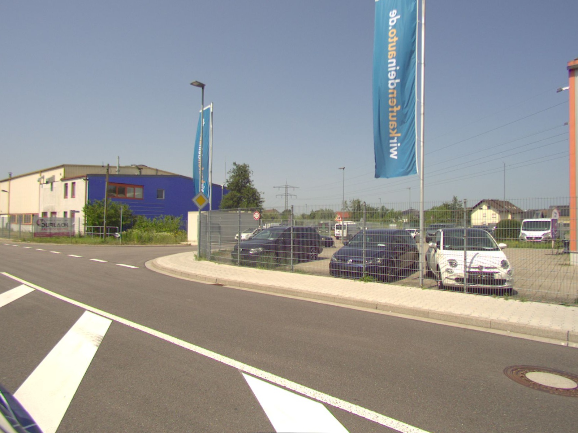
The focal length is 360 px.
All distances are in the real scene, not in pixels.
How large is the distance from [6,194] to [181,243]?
43.0 m

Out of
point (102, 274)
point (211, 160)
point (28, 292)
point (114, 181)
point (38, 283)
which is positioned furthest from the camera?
point (114, 181)

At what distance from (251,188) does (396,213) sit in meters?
40.1

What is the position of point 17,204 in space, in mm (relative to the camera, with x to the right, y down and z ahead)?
(-40927, -1766, 53956)

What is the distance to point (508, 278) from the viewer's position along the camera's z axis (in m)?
8.08

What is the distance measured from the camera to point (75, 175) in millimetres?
43084

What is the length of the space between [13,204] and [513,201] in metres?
67.2

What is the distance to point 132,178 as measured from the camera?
1608 inches

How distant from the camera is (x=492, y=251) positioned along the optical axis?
856cm

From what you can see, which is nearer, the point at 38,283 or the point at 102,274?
the point at 38,283

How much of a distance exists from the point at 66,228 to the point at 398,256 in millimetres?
34716

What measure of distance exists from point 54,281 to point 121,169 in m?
41.6

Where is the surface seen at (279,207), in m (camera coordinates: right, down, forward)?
(-0.30, -0.29, 11.65)

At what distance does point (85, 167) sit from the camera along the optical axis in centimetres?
4395

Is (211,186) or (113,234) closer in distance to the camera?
(211,186)

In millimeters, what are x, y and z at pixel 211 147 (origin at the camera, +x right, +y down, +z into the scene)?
(-4018, -3476, 18679)

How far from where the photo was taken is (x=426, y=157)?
914cm

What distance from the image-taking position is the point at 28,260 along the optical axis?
15944mm

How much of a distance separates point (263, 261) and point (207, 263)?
2844 millimetres

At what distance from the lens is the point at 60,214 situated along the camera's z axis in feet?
138

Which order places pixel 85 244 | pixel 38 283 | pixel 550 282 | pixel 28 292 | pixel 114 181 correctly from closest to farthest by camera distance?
pixel 28 292 → pixel 38 283 → pixel 550 282 → pixel 85 244 → pixel 114 181

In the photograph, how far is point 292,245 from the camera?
1118 cm

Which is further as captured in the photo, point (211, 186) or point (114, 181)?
point (114, 181)
